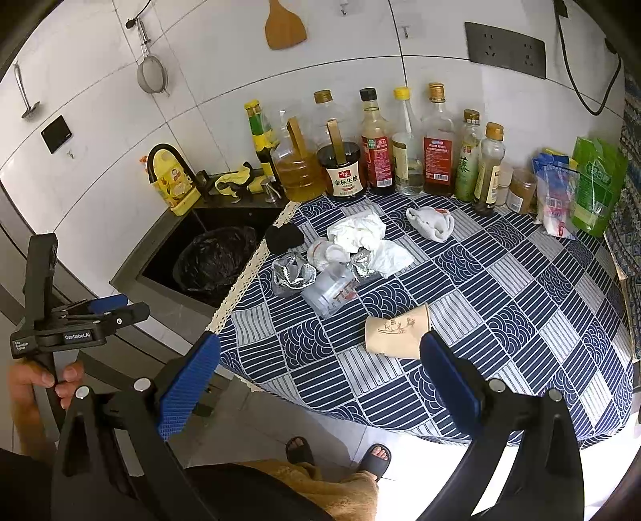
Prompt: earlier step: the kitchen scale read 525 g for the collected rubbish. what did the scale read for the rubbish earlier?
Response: the scale read 525 g.

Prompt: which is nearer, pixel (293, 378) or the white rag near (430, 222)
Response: pixel (293, 378)

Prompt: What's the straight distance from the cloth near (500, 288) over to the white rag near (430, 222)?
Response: 16 centimeters

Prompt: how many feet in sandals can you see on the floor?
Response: there are two feet in sandals.

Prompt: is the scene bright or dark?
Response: bright and well lit

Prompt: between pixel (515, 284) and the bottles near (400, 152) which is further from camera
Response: the bottles near (400, 152)

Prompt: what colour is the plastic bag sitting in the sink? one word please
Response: black

